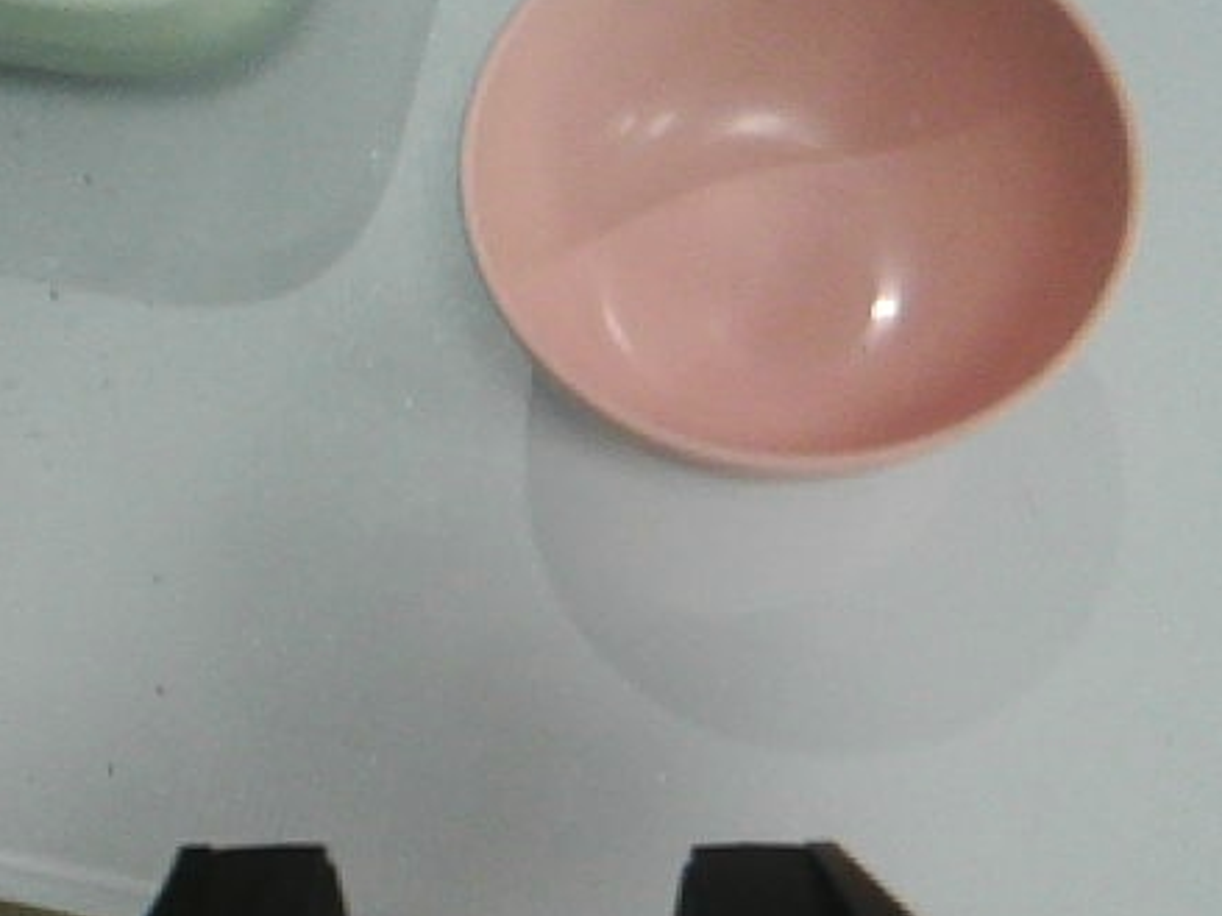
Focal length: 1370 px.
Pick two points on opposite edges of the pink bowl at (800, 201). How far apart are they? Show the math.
Physical size ≈ 13.2 cm
Opposite edges: (466, 208), (1131, 208)
Size in the image = 1131 - 466 = 665 px
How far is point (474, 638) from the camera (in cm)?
31.5
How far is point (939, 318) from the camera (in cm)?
31.8
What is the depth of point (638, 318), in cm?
31.7
